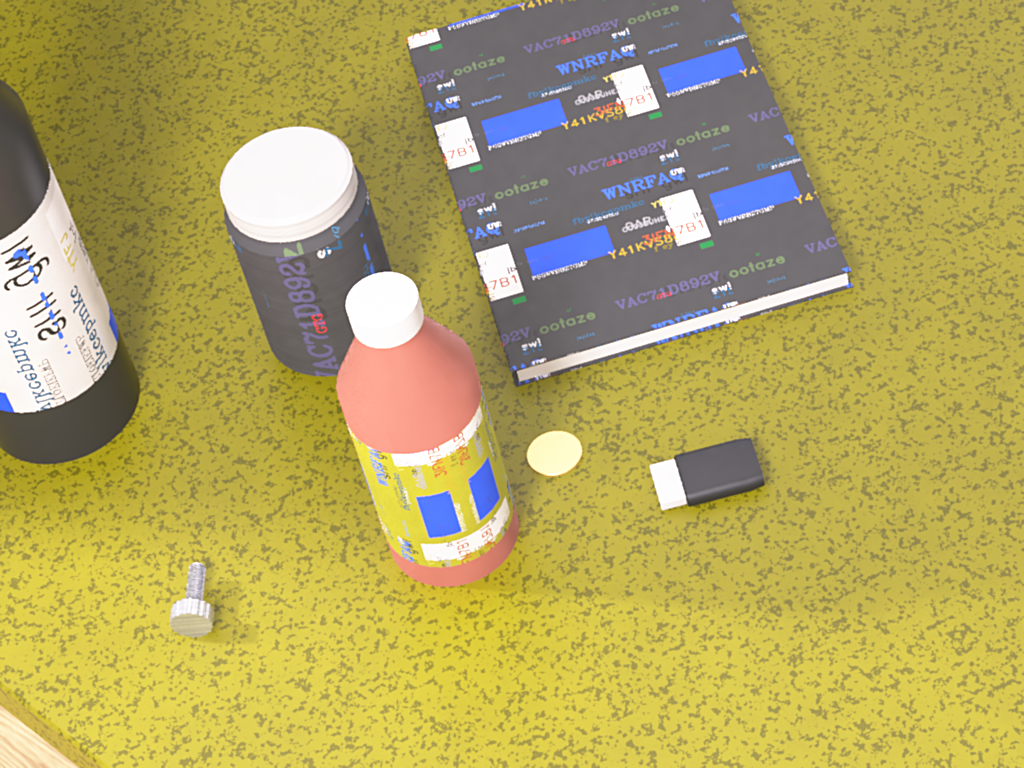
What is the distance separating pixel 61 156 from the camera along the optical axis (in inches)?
59.27

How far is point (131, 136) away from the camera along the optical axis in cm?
150.6

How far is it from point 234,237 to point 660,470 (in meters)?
0.222

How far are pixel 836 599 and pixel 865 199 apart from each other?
0.235m

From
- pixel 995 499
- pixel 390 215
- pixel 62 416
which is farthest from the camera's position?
pixel 390 215

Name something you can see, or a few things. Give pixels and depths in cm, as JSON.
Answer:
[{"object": "bolt", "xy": [193, 607], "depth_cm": 127.8}, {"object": "jar", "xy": [302, 241], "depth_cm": 130.2}]

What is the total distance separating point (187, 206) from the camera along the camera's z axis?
1466mm

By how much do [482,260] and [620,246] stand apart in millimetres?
67

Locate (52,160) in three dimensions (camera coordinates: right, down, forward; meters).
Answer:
(-0.241, -0.117, 1.505)

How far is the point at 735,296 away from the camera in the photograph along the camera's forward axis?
134.8 cm

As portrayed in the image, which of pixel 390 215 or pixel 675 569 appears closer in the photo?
pixel 675 569

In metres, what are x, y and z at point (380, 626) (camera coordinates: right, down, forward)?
(-0.058, 0.108, 1.276)

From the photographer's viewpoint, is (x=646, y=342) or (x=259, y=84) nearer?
(x=646, y=342)

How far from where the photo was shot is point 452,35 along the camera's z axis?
58.89 inches

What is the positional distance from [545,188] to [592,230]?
0.128ft

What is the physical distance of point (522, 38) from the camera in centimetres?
148.5

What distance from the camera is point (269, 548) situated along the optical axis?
1315 millimetres

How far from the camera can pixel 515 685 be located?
1244mm
